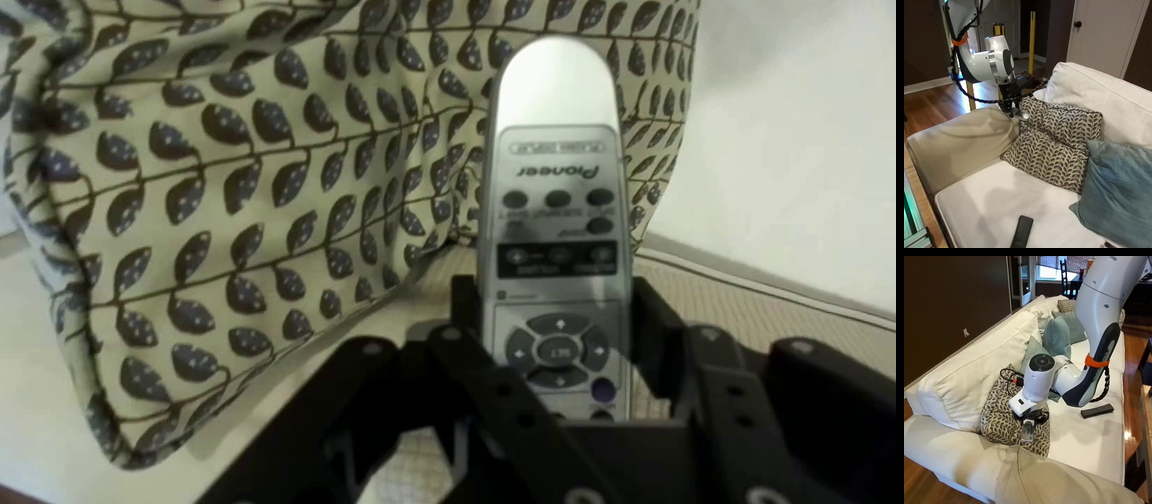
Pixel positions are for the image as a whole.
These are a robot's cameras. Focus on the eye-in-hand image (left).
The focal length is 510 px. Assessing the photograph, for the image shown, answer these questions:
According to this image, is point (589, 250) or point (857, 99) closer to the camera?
point (589, 250)

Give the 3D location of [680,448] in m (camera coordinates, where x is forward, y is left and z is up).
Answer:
(0.090, -0.040, -0.034)

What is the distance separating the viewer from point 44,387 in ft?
0.840

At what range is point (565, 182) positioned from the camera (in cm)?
14.6

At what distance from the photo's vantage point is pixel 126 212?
0.185 m

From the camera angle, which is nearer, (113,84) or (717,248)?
(113,84)

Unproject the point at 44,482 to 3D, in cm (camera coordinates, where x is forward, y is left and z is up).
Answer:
(27.0, 21.4, -12.1)

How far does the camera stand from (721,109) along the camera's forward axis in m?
0.363

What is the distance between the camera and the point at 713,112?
36.4cm

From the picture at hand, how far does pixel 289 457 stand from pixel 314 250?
0.149 m

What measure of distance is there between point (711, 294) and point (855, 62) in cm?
17.8

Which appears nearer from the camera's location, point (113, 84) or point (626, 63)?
point (113, 84)

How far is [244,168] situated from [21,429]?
19.7cm

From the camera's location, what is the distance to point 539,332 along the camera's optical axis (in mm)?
150

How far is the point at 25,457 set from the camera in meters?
0.268

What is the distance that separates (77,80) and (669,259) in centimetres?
37.5

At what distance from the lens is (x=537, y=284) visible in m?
0.148
